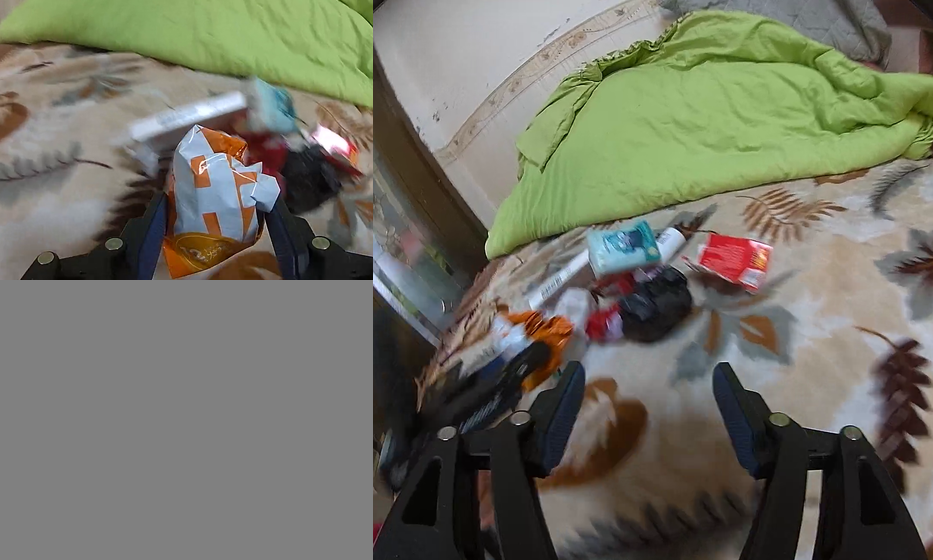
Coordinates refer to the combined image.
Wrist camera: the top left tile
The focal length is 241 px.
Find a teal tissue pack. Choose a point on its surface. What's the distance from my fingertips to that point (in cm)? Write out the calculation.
Where the fingertips would meet: pixel (217, 197), depth ≈ 13.1 cm
Teal tissue pack: pixel (270, 105), depth ≈ 22.3 cm
Forward = object depth - fingertip depth = 22.3 - 13.1 = 9.2 cm
Right of the fingertips ≈ 5.0 cm
Down from the fingertips ≈ -6.2 cm
Total distance = sqrt(forward^2 + right^2 + down^2) = sqrt(9.2^2 + 5.0^2 + (-6.2)^2) = 12.2 cm
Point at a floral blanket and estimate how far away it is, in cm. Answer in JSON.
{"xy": [23, 187], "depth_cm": 16.9}
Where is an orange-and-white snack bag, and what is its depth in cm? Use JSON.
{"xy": [215, 195], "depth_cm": 9.5}
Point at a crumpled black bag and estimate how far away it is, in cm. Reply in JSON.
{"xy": [309, 180], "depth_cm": 19.7}
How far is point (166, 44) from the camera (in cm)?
41.4
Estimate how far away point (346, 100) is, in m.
0.466
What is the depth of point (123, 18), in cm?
39.5
